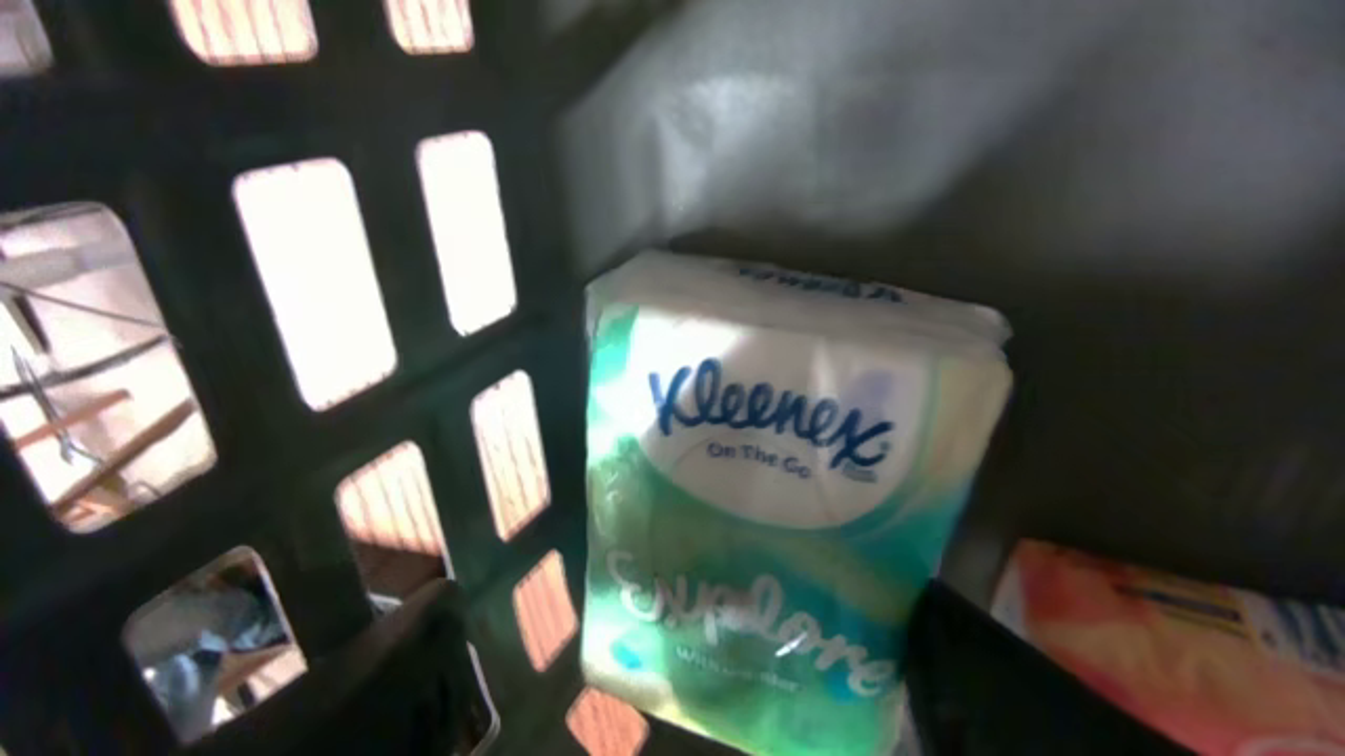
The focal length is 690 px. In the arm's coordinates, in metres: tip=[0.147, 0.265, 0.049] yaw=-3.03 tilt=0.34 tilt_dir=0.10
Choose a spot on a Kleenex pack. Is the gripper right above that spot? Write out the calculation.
Kleenex pack: at (801, 391)
Spot straight below the gripper: (670, 620)
Error right in the image ≈ 0.014 m
Error up in the image ≈ 0.036 m
Image right, in the arm's axes = (cos(yaw), sin(yaw)) = (cos(-3.03), sin(-3.03)) = (-0.994, -0.111)
Image up, in the arm's axes = (-sin(yaw), cos(yaw)) = (0.111, -0.994)
Move = error right * image right + error up * image up = 0.014 * (-0.994, -0.111) + 0.036 * (0.111, -0.994) = (-0.010, -0.037) m
Goal = tip + move = (0.147, 0.265) + (-0.010, -0.037) = (0.137, 0.228) m
Length of the move = sqrt((-0.010)^2 + (-0.037)^2) = 0.038 m
Lined up (within 0.02 m)? 0.038 >= 0.02, so no
